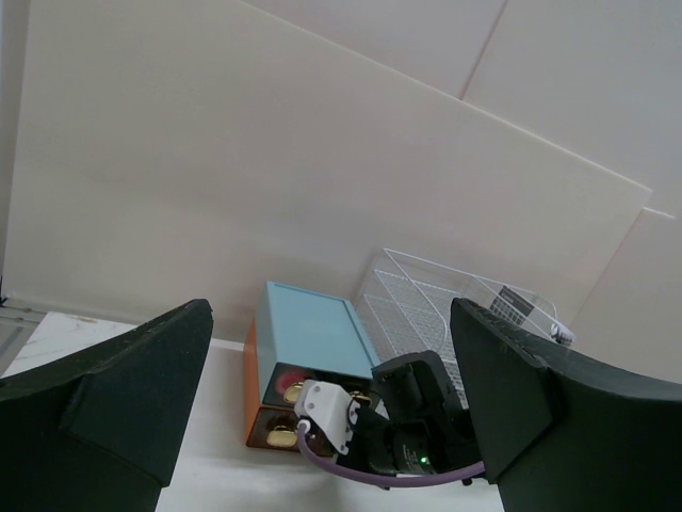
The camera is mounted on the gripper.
When pixel (277, 326) and pixel (622, 326) are compared by camera distance, the farther is pixel (622, 326).
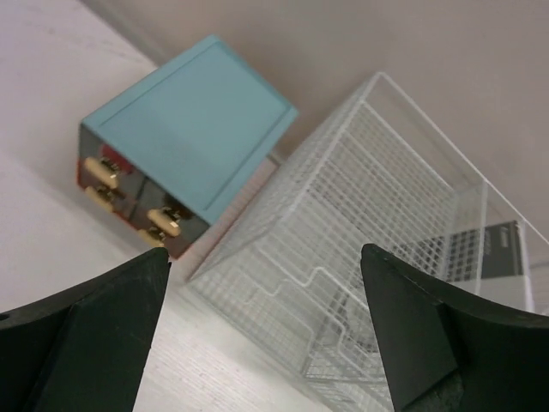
When pixel (122, 233) and pixel (399, 287) are compared by camera distance, the farther is pixel (122, 233).
